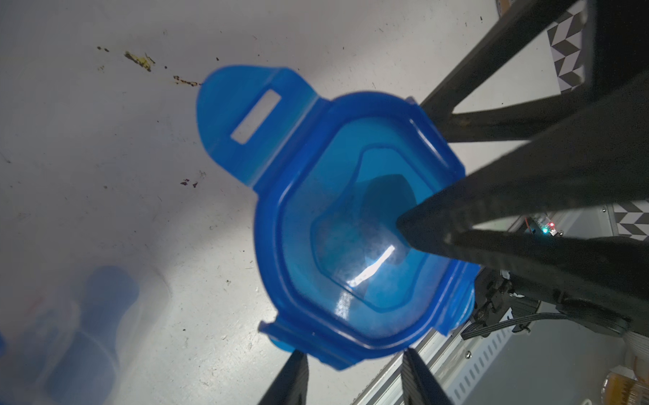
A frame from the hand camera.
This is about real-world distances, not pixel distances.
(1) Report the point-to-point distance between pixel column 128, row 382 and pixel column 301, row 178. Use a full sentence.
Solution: The real-world distance between pixel column 128, row 382 and pixel column 301, row 178 is approximately 0.206 m.
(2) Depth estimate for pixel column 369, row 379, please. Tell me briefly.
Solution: Pixel column 369, row 379 sits 0.244 m from the camera.
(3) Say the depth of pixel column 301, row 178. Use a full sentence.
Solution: The distance from the camera to pixel column 301, row 178 is 0.078 m.
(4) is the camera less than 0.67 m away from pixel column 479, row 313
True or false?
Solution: True.
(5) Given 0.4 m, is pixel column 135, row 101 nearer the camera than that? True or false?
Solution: True.
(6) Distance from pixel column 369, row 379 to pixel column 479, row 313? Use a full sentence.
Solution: From pixel column 479, row 313 to pixel column 369, row 379 it is 0.164 m.
